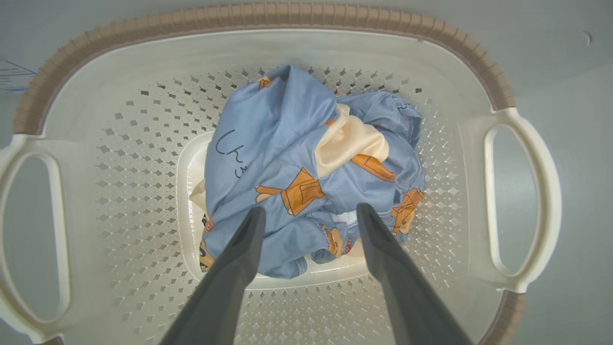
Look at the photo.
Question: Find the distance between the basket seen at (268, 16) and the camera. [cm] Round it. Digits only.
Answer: 13

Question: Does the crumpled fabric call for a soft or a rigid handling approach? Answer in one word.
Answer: Soft

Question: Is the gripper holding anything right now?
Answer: The gripper's fingers are open and do not appear to be holding anything.

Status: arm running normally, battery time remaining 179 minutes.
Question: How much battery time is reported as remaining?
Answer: 179 minutes

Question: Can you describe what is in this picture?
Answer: A pale plastic basket with small holes, a tan rim and a looped handle at each end is seen from above on a grey surface. Crumpled blue fabric with orange and cream cartoon-like prints lies inside it. Two dark gripper fingers reach in from the bottom edge of the view.

